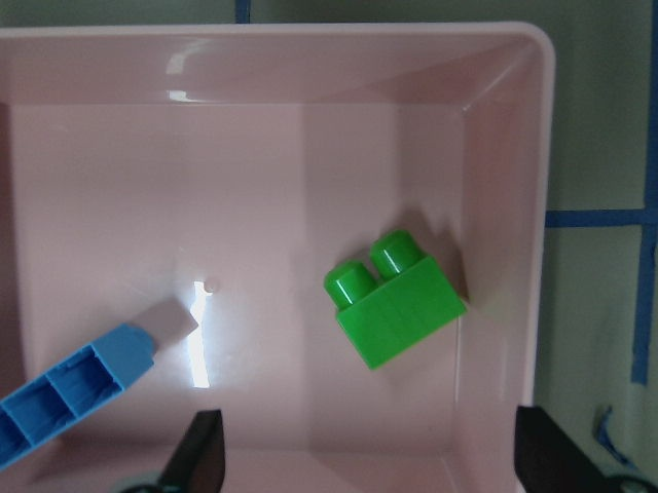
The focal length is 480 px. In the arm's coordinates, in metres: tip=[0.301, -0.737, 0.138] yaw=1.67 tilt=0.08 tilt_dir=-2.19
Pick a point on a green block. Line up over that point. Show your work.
Green block: at (392, 312)
Going straight down, the gripper lands at: (365, 343)
Offset right in the image ≈ 0.015 m
Offset up in the image ≈ 0.018 m
Image right, in the arm's axes = (cos(yaw), sin(yaw)) = (cos(1.67), sin(1.67)) = (-0.099, 0.995)
Image up, in the arm's axes = (-sin(yaw), cos(yaw)) = (-0.995, -0.099)
Move = offset right · image right + offset up · image up = 0.015 · (-0.099, 0.995) + 0.018 · (-0.995, -0.099) = (-0.019, 0.013) m
New position = tip + move = (0.301, -0.737) + (-0.019, 0.013) = (0.282, -0.724) m
Length of the move = √((-0.019)² + 0.013²) = 0.023 m
Already lined up (within 0.02 m)? 0.023 ≥ 0.02, so no
